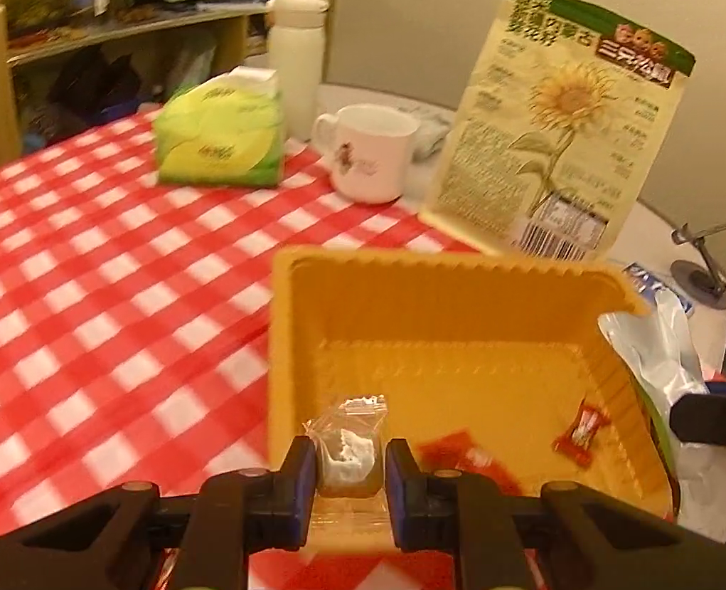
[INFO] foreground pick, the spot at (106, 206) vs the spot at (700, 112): spot at (106, 206)
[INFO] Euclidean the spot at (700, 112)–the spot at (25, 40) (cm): 139
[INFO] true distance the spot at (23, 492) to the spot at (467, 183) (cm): 46
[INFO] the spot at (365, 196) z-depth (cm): 55
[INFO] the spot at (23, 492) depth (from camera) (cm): 25
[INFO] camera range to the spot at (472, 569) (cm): 7
